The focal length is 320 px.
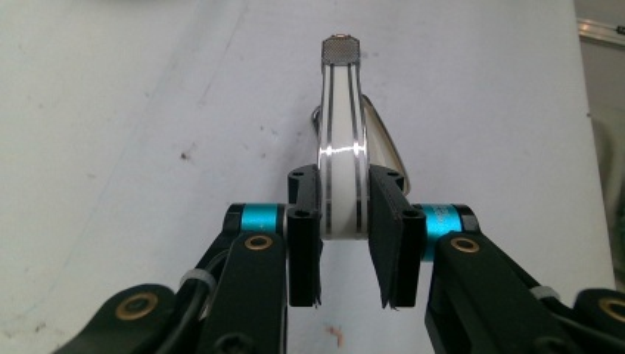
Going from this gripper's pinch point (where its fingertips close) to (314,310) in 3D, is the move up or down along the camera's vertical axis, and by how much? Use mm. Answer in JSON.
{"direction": "down", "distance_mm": 64}

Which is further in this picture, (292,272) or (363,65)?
(363,65)

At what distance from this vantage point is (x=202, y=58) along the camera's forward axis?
23.7cm

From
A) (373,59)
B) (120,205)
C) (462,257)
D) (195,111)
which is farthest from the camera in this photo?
(373,59)

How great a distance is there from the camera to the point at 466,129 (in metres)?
0.22

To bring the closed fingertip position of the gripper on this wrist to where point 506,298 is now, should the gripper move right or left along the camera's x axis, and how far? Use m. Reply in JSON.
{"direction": "right", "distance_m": 0.022}

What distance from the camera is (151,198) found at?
0.19 meters

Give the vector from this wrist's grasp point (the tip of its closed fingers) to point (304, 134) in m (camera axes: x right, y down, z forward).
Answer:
(-0.015, -0.035, 0.099)

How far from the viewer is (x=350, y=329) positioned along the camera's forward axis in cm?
16.7

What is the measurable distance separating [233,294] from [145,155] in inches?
7.15

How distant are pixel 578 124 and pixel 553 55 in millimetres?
62

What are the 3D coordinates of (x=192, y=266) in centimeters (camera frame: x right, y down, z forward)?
(-6.7, 5.0, 17.8)

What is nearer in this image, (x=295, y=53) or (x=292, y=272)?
(x=292, y=272)

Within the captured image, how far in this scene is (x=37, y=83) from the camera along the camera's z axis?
0.23 metres

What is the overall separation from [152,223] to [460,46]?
251 millimetres

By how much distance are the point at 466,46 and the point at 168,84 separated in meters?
0.23

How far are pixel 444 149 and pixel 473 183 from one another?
0.092 feet

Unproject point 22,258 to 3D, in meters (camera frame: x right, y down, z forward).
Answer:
(-0.163, 0.046, 0.178)

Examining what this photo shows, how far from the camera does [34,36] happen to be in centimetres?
24.3

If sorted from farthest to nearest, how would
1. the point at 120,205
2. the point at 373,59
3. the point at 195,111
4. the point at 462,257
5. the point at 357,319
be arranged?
1. the point at 373,59
2. the point at 195,111
3. the point at 120,205
4. the point at 357,319
5. the point at 462,257

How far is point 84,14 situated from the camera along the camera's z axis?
9.94 inches

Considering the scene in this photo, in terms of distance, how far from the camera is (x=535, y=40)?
249 mm

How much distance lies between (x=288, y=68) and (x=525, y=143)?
17.1 centimetres

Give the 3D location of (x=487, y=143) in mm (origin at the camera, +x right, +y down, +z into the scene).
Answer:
(116, -22, 212)

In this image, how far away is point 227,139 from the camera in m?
0.21

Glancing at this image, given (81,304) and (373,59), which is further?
(373,59)

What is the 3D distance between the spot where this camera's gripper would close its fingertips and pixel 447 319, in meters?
0.05
